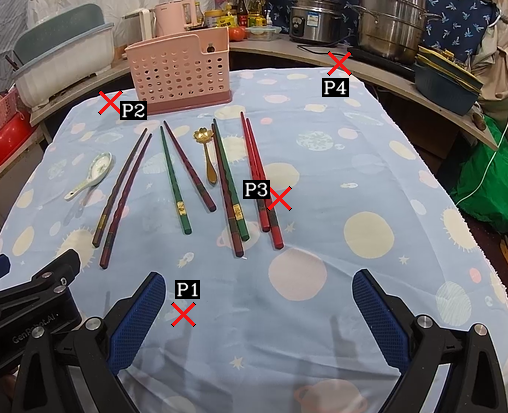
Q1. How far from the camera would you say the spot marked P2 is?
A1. 17.7in

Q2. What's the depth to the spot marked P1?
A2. 6.3in

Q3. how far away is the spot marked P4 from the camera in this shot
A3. 24.1in

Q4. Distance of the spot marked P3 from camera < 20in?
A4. yes

